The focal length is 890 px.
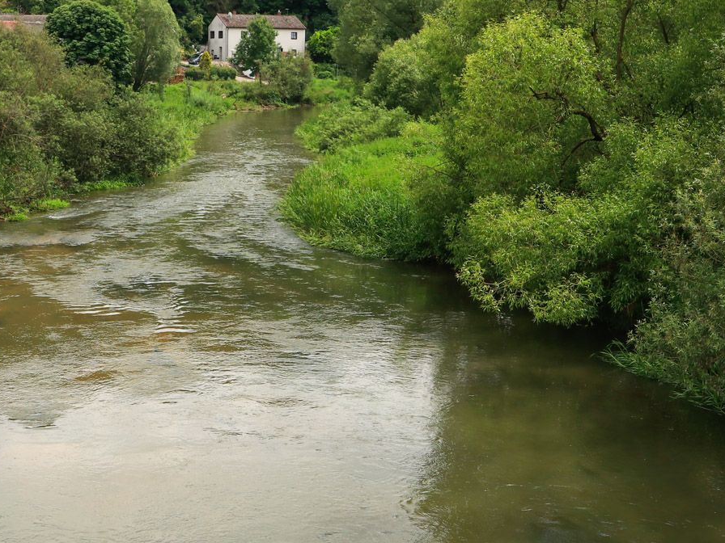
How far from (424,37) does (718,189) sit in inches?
728

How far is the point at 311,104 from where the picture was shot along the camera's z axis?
247ft

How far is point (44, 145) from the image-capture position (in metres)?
32.6

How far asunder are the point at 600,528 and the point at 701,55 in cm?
1039

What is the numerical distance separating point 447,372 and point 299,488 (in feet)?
17.2

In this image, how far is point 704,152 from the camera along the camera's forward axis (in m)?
15.5

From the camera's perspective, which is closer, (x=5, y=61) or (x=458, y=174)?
(x=458, y=174)

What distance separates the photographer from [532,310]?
17516 millimetres

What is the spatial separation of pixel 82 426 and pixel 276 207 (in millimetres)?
18742

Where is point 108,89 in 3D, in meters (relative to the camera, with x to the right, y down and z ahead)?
(-10.84, -7.79, 37.15)

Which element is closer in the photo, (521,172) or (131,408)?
(131,408)

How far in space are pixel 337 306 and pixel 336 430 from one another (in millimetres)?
6581

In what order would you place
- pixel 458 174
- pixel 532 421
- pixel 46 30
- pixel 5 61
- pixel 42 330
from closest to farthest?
pixel 532 421 < pixel 42 330 < pixel 458 174 < pixel 5 61 < pixel 46 30

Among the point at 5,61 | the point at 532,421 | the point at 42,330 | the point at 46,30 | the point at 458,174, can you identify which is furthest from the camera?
the point at 46,30

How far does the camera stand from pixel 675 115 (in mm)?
17652

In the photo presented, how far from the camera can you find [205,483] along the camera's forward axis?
38.4 feet

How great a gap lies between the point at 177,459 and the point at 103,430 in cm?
157

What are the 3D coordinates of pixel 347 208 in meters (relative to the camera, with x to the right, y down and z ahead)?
(-0.47, -1.92, 26.93)

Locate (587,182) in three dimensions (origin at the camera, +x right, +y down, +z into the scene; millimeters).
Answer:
(4495, -1810, 17969)

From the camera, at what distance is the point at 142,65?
56.0 metres

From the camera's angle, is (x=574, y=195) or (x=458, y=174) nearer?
(x=574, y=195)

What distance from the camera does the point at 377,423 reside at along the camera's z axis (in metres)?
14.0

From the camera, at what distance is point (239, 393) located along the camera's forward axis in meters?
14.9
